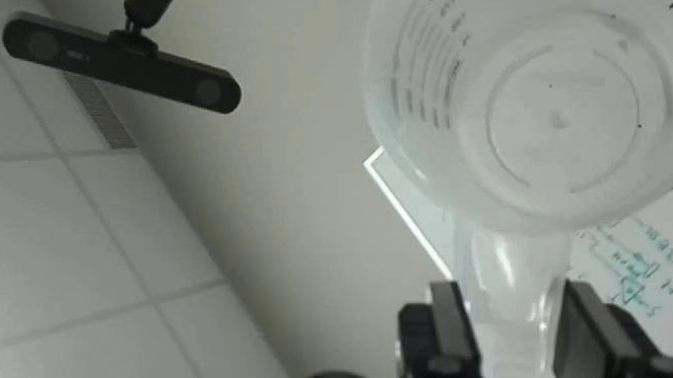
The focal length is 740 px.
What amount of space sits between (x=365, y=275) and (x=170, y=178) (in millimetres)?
992

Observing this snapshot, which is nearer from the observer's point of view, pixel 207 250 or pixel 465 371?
pixel 465 371

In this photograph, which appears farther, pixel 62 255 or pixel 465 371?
pixel 62 255

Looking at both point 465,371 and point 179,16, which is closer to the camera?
point 465,371

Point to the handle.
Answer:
(507,271)

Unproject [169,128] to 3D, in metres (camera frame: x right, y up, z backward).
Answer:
(-0.701, 0.252, -3.197)

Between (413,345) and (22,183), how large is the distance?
2703 mm

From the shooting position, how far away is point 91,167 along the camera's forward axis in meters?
2.909

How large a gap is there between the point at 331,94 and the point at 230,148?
1.667ft

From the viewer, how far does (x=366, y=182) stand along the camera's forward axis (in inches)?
108.82

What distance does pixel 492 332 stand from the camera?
0.172 metres

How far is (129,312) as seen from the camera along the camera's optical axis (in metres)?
2.562

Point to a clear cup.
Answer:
(561,98)

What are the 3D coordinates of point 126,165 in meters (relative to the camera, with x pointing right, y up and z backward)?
(-0.842, 0.090, -3.053)

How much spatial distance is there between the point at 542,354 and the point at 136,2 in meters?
0.464

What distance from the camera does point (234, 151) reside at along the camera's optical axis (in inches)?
119.68

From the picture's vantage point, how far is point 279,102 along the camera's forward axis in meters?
2.922

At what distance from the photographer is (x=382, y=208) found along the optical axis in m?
2.743

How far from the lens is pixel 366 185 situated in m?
2.765
